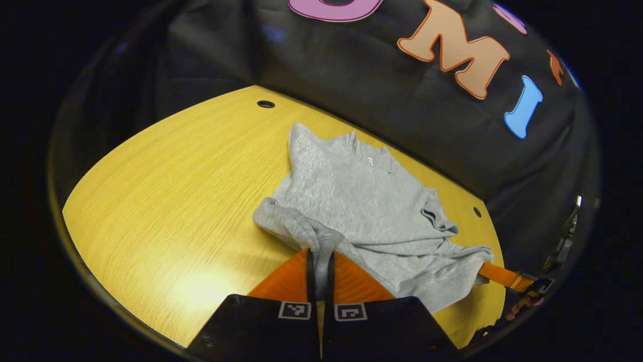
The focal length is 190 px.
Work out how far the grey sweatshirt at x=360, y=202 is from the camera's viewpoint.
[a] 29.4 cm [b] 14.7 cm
a
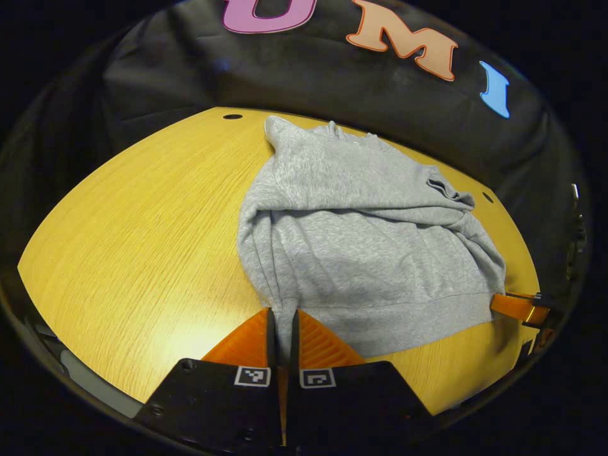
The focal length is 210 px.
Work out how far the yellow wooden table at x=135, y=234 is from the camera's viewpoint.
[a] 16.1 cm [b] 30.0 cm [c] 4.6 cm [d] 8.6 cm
a
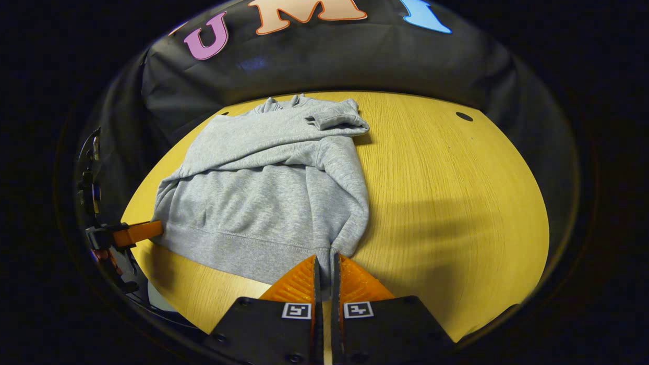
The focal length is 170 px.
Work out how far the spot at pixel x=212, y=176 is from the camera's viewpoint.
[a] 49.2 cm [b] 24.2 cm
b
